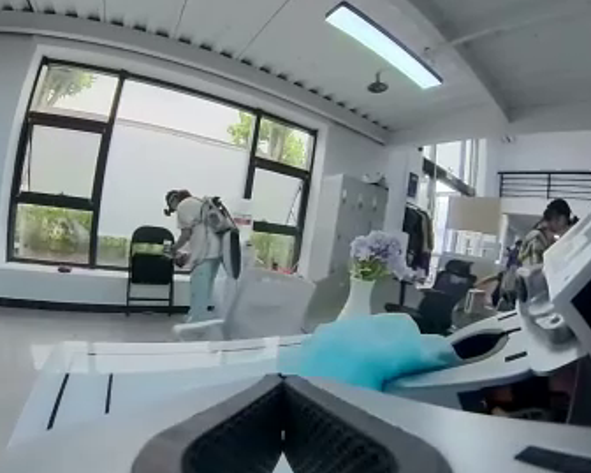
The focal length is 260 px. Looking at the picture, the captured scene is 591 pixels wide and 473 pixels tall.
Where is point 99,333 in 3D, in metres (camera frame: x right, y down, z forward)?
(-1.647, 0.817, 1.839)

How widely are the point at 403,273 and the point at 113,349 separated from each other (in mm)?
659

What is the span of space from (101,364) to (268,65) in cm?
319.0

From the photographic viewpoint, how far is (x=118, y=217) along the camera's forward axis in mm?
2499

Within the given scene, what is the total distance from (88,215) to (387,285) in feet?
11.816

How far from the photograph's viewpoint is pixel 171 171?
277.4 centimetres

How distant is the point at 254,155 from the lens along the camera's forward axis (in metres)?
3.287

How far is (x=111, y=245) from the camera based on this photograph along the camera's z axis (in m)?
2.485

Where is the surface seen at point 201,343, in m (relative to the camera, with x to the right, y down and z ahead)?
(-0.223, 0.257, 0.584)

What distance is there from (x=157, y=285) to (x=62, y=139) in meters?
1.848

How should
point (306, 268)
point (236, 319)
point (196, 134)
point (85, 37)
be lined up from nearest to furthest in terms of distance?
point (236, 319) < point (85, 37) < point (196, 134) < point (306, 268)

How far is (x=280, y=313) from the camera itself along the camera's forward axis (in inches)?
48.47

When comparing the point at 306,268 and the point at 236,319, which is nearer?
the point at 236,319

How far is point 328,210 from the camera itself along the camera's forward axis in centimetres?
336.4

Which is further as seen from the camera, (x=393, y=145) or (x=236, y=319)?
(x=393, y=145)

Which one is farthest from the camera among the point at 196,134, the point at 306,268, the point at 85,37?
the point at 306,268

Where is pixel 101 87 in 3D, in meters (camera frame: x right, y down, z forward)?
(-2.056, -1.628, 2.231)

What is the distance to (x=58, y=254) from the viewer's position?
2.185 m

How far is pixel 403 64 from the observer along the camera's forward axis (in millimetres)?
1853

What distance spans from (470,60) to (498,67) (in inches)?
15.67

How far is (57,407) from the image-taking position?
258 mm

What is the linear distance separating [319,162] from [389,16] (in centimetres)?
211.8

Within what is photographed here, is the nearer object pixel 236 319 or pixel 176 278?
pixel 236 319
